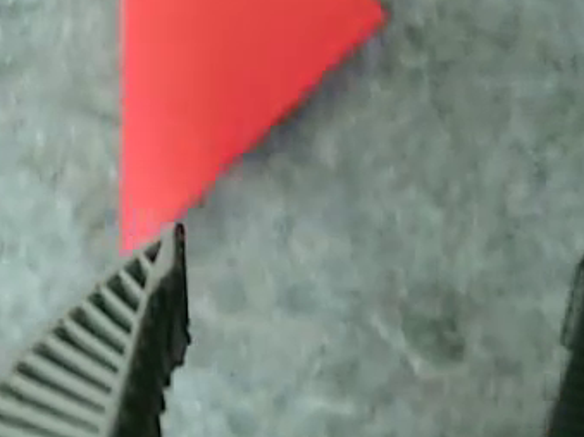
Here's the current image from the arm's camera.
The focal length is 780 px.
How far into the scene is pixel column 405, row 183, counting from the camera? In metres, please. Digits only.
0.160

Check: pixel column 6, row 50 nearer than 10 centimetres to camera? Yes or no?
No.

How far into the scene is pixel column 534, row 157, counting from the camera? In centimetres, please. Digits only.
15.8

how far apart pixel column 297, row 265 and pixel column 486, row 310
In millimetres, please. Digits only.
41

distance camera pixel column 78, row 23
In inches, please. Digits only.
6.0

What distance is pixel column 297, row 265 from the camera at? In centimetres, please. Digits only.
16.3

